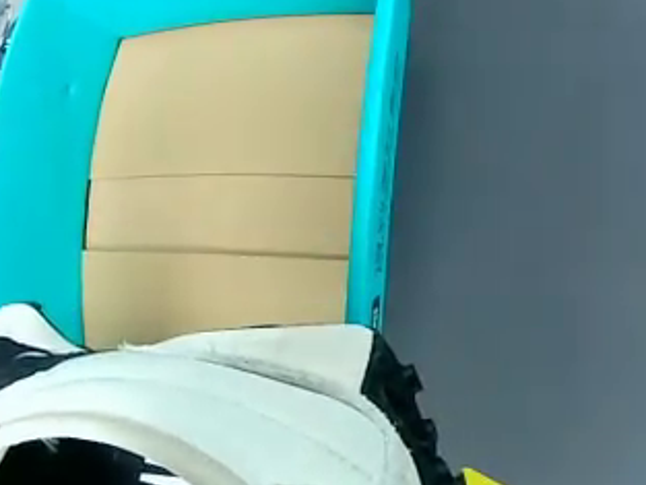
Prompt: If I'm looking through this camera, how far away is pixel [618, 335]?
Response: Along the camera's viewing axis, pixel [618, 335] is 29.2 cm out.

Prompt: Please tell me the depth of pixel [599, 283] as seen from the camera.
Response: The distance between the lens and pixel [599, 283] is 29.7 cm.

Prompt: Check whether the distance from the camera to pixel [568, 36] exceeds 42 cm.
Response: Nope

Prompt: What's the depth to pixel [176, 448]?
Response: From the look of it, pixel [176, 448] is 7.0 cm from the camera.

